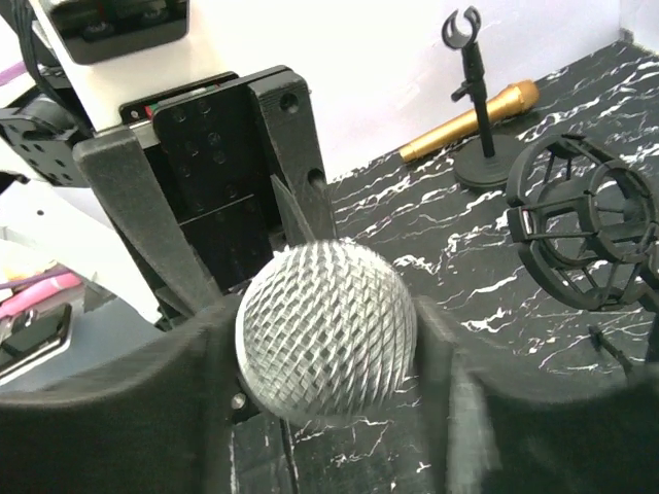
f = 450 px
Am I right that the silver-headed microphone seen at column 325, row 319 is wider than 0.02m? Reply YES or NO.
YES
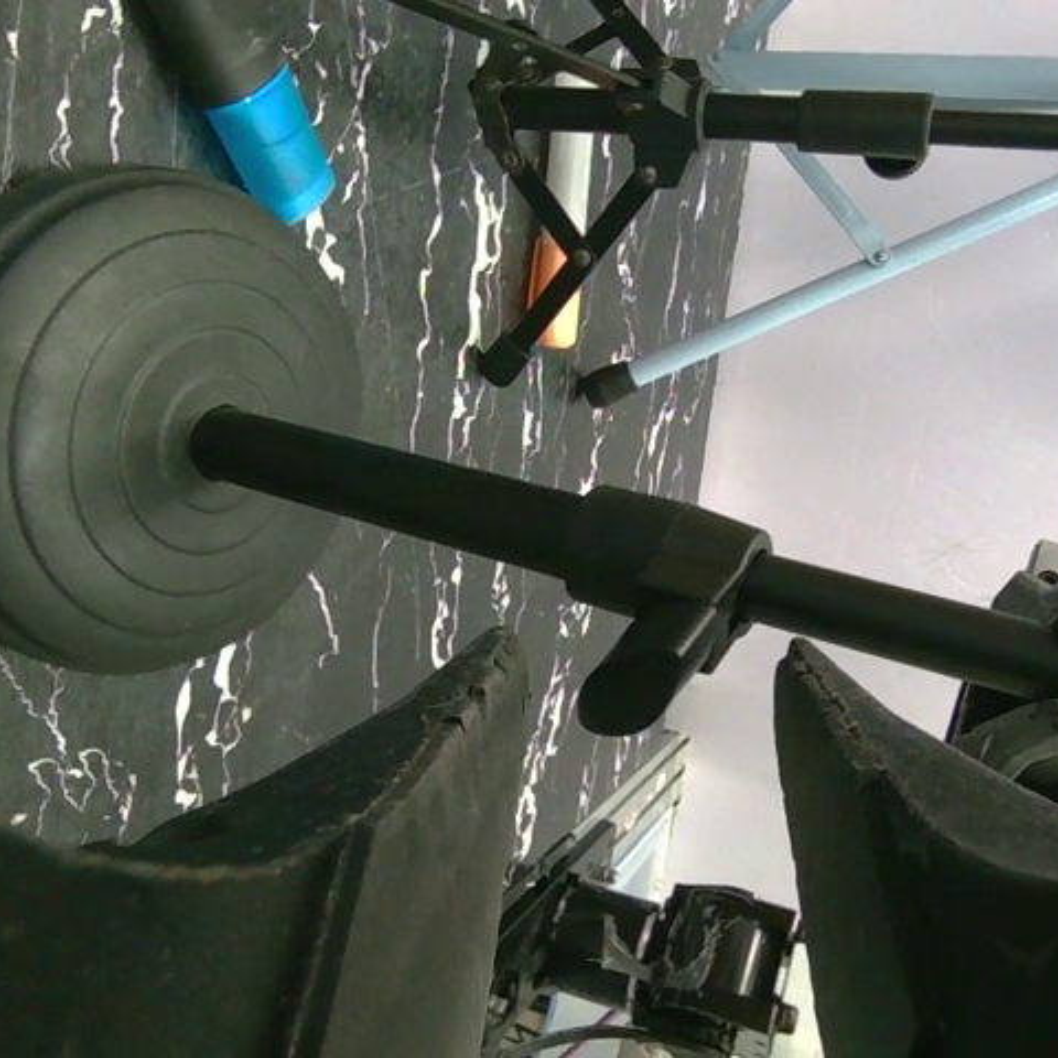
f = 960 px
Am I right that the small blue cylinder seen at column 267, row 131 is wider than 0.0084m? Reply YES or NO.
YES
